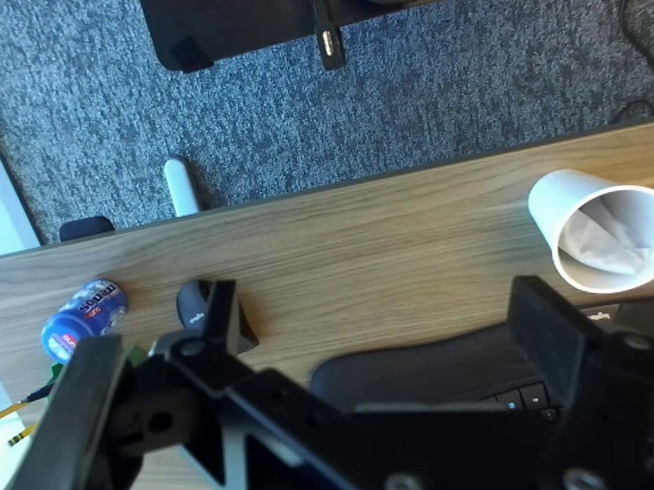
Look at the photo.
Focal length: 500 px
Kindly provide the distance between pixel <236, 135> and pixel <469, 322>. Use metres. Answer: 0.85
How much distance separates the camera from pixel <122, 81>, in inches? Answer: 47
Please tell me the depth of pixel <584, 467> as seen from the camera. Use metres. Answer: 0.08
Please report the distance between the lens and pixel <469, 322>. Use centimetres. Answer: 56
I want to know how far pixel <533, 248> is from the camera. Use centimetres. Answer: 52
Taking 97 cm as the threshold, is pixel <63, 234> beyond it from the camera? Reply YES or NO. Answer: NO
